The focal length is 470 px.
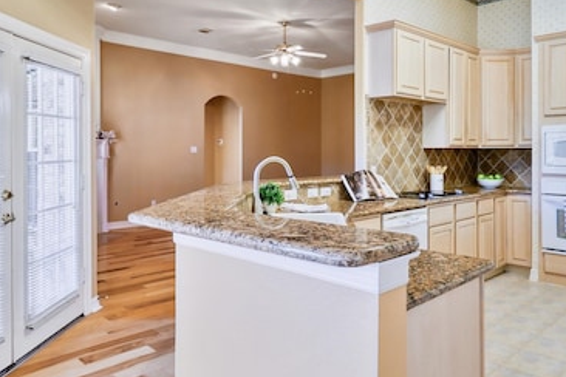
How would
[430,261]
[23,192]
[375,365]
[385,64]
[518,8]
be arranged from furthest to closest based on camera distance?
[518,8]
[385,64]
[23,192]
[430,261]
[375,365]

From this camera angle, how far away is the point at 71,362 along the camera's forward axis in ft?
9.87

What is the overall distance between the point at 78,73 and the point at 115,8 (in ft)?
9.46

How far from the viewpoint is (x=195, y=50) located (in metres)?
8.17

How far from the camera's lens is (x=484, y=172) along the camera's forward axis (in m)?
5.33

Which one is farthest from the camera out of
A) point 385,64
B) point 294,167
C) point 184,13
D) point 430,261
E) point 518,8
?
point 294,167

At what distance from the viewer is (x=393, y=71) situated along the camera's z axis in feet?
12.5

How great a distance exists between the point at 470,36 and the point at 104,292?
15.3ft

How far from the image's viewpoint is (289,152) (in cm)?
981

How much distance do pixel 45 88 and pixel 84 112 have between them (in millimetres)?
450

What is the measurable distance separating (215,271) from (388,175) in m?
3.01

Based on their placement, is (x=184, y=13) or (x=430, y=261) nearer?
(x=430, y=261)

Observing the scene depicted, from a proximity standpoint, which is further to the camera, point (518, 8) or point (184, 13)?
point (184, 13)

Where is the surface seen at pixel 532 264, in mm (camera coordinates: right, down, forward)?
(2409, 736, 4332)

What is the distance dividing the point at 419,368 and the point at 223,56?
7.99m

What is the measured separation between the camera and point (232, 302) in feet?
4.84

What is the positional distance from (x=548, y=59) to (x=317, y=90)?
21.3 ft

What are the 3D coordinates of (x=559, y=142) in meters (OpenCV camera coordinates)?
(2.51, -0.41, 4.01)

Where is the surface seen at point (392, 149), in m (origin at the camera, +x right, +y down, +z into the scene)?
(1.03, -0.37, 4.31)

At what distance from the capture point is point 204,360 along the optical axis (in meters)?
1.62

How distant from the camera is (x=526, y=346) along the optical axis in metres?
2.93

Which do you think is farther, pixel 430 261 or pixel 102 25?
pixel 102 25

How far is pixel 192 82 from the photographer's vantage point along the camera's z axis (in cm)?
821
